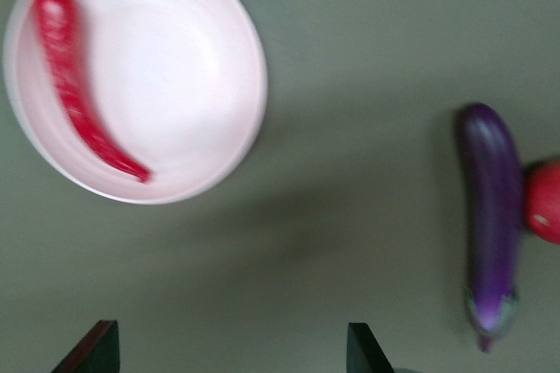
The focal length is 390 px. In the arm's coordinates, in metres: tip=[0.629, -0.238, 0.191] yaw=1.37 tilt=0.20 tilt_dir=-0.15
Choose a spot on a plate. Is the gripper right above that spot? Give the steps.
Plate: pixel (177, 69)
Spot straight below the gripper: (244, 191)
Gap right in the image ≈ -0.052 m
Gap up in the image ≈ 0.107 m
Image right, in the arm's axes = (cos(yaw), sin(yaw)) = (cos(1.37), sin(1.37)) = (0.199, 0.980)
Image up, in the arm's axes = (-sin(yaw), cos(yaw)) = (-0.980, 0.199)
Move = gap right × image right + gap up × image up = -0.052 × (0.199, 0.980) + 0.107 × (-0.980, 0.199) = (-0.115, -0.030) m
Target = tip + move = (0.629, -0.238) + (-0.115, -0.030) = (0.514, -0.268) m
Length of the move = √((-0.115)² + (-0.030)²) = 0.119 m
Lined up (within 0.02 m)? 0.119 ≥ 0.02, so no
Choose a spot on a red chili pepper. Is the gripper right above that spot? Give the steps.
Red chili pepper: pixel (57, 9)
Spot straight below the gripper: (244, 191)
Gap right in the image ≈ -0.133 m
Gap up in the image ≈ 0.151 m
Image right, in the arm's axes = (cos(yaw), sin(yaw)) = (cos(1.37), sin(1.37)) = (0.199, 0.980)
Image up, in the arm's axes = (-sin(yaw), cos(yaw)) = (-0.980, 0.199)
Move = gap right × image right + gap up × image up = -0.133 × (0.199, 0.980) + 0.151 × (-0.980, 0.199) = (-0.174, -0.100) m
Target = tip + move = (0.629, -0.238) + (-0.174, -0.100) = (0.455, -0.338) m
Length of the move = √((-0.174)² + (-0.100)²) = 0.201 m
Lined up (within 0.02 m)? 0.201 ≥ 0.02, so no
